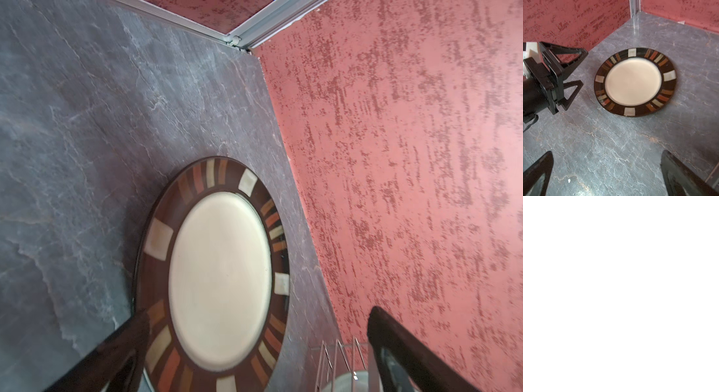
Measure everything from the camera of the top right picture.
### Does the end effector need a leftward or rightward shift to align with the flat plate at (x=634, y=81)?
right

### Does the TCP fall short of the flat plate at (x=634, y=81) after 0.3 meters along its heading?
no

